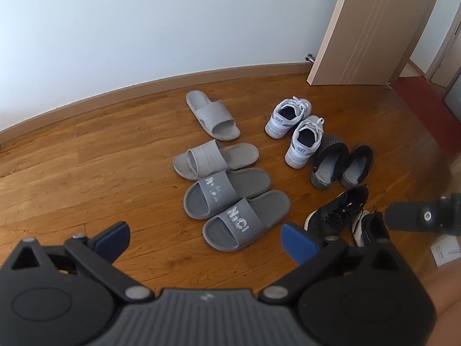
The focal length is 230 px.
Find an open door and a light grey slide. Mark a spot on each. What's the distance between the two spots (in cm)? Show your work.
Open door: at (375, 19), depth ≈ 66.2 cm
Light grey slide: at (215, 159), depth ≈ 60.9 cm
Difference in the image plane ≈ 92.9 cm
Depth difference = 66.2 - 60.9 = 5.3 cm
Straight-line distance = √(difference in the image plane² + depth difference²) = √(92.9² + 5.3²) = 93.1 cm
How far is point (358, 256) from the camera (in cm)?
7.5
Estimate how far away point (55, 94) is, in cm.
66.5
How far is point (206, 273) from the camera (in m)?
0.514
